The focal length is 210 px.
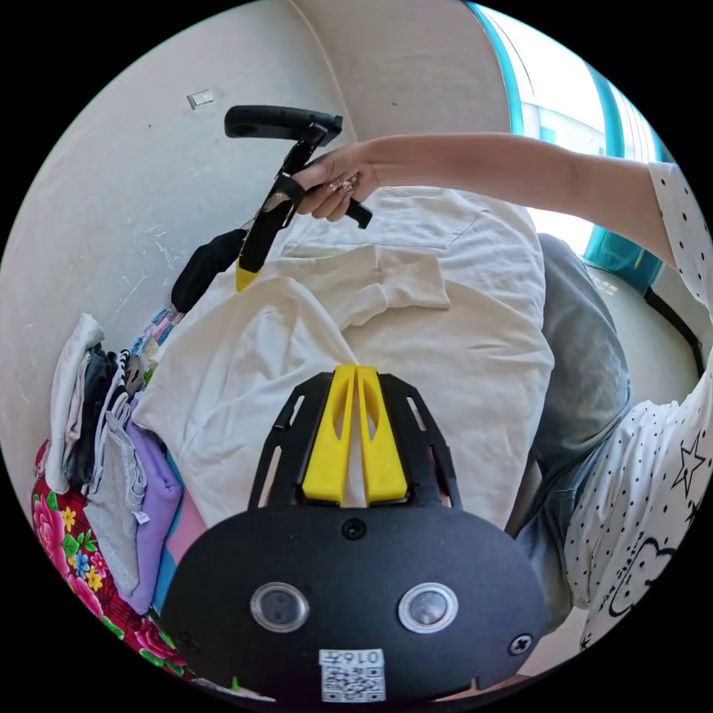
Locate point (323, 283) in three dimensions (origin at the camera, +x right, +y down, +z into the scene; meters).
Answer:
(-0.044, -0.100, 0.254)

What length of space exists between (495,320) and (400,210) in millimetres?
329

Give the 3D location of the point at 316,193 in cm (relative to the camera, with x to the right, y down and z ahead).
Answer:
(-3.9, -16.1, 16.0)

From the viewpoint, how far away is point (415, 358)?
18.6 centimetres

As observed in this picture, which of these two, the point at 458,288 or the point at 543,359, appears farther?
the point at 458,288

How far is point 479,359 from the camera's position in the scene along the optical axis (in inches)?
6.64

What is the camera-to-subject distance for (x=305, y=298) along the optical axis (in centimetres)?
21.2

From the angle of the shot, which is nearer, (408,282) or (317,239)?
(408,282)

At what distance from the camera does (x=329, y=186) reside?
155 mm

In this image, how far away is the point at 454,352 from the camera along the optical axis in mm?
178

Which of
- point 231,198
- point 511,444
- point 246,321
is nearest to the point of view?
point 511,444

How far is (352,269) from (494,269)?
181 millimetres

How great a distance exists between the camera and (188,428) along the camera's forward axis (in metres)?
0.201

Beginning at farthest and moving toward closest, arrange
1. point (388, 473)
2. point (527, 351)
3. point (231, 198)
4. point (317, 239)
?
point (231, 198) → point (317, 239) → point (527, 351) → point (388, 473)

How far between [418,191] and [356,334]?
16.35 inches

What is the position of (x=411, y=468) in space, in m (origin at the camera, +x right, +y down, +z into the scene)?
(0.018, 0.036, 0.065)

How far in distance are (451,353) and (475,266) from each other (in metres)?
0.140

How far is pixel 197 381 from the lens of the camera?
0.226 meters

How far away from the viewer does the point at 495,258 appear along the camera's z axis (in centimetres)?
22.5

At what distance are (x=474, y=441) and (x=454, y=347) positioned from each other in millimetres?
84

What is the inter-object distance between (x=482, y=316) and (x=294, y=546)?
0.223 meters

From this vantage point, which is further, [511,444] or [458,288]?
[458,288]

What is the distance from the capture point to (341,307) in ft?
0.705
